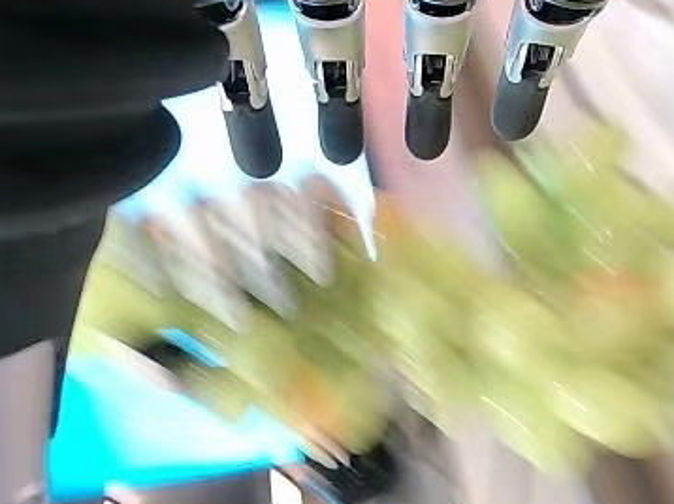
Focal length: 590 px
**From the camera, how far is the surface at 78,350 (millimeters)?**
About 193 mm.

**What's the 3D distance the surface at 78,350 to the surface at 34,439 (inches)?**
About 5 in apart.

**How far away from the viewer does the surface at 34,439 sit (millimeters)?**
It's 67 mm away.

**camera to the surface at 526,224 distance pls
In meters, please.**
About 0.18 m.

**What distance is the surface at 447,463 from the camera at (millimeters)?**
Around 288 mm.

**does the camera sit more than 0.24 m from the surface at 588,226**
nope

